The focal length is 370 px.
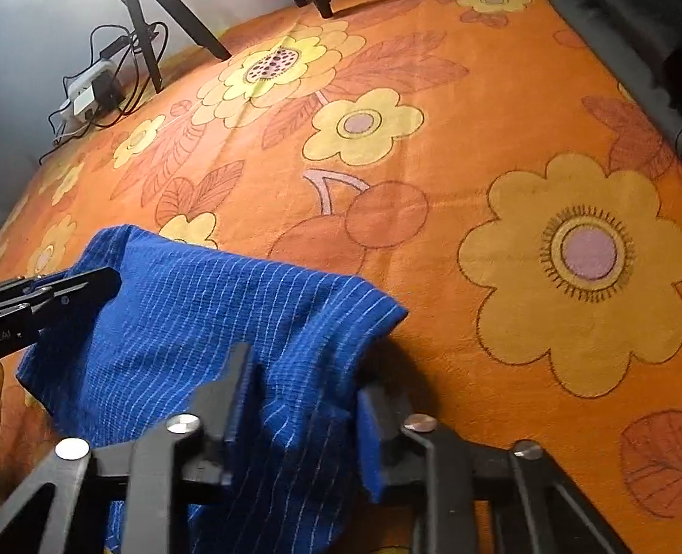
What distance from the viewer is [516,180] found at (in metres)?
0.147

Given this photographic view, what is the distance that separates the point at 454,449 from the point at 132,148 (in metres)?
0.373

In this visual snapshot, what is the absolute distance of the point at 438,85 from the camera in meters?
0.196

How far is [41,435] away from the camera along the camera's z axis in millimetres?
163

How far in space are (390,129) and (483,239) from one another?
88 millimetres

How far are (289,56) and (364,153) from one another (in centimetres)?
17.5

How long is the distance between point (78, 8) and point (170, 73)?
0.258 metres

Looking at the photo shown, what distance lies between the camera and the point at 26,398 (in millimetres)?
185

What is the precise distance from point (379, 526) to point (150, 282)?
14.1cm

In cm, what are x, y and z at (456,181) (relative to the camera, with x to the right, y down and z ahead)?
(5.3, -4.2, 15.7)

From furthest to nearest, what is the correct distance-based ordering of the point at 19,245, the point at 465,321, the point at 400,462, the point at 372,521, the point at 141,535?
1. the point at 19,245
2. the point at 465,321
3. the point at 372,521
4. the point at 400,462
5. the point at 141,535

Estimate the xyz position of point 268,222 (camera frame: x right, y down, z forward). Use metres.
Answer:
(-0.036, -0.028, 0.183)

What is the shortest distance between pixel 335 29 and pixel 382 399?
0.325 metres

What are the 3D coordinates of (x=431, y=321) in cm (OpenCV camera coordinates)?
(3.3, 1.6, 13.1)

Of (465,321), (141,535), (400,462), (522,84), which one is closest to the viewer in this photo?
(141,535)

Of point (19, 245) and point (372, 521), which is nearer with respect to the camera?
point (372, 521)

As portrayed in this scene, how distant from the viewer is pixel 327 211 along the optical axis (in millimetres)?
174

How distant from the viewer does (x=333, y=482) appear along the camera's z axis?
93mm

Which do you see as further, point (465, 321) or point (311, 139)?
point (311, 139)

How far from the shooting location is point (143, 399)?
0.416 feet

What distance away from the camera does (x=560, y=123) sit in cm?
15.3

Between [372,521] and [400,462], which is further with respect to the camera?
[372,521]

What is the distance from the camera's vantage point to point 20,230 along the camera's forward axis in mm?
379
